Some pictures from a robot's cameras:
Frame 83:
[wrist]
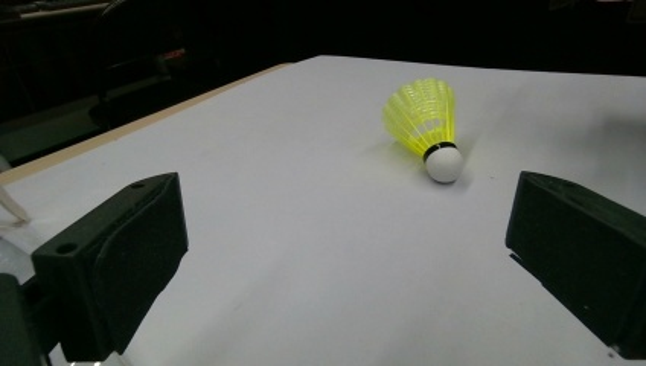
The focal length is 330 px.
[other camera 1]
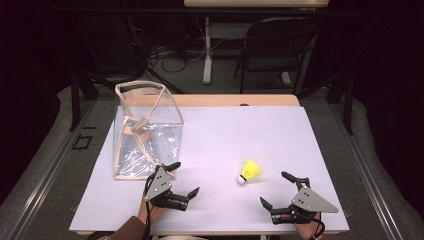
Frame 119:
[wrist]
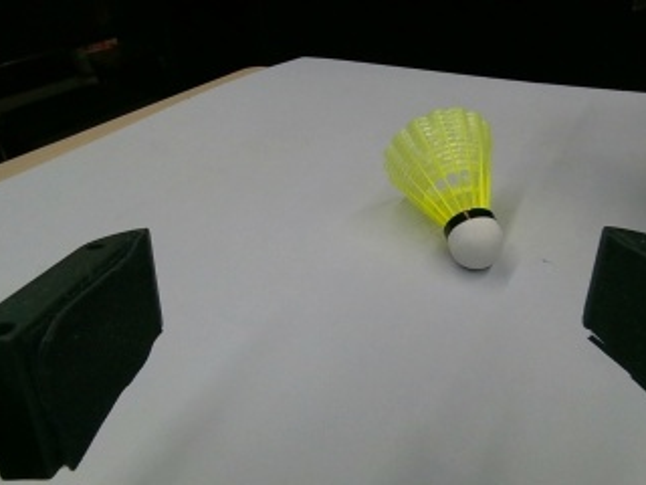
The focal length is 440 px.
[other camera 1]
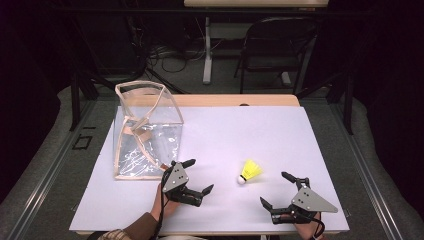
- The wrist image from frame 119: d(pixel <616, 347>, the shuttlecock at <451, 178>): 16.6cm
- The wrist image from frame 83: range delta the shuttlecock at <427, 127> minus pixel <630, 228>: 20.7cm
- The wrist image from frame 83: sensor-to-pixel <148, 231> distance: 7.2cm
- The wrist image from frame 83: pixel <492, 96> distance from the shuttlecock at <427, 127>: 18.1cm
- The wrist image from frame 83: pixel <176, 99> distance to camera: 118.0cm
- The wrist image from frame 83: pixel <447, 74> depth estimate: 47.1cm
